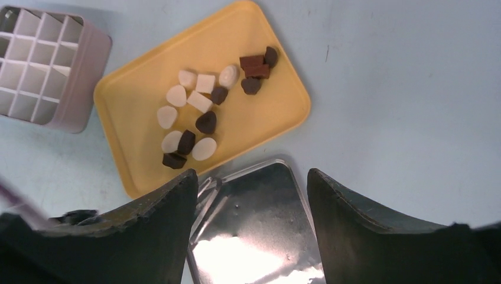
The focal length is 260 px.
> Can you tell me whether moving the gripper 0.1 metres forward would bring its fingertips beyond the flat yellow plastic tray seen at (266, 113)? Format: JSON
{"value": false}
> Tell me: left or right, which way does the flat yellow plastic tray seen at (266, 113) have to move in this photo to be in line with the gripper? Format: JSON
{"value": "left"}
> I need the image direction: is the shiny rectangular metal lid seen at (254, 225) up or down from the flat yellow plastic tray seen at (266, 113) in this shot? Format: JSON
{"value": "down"}
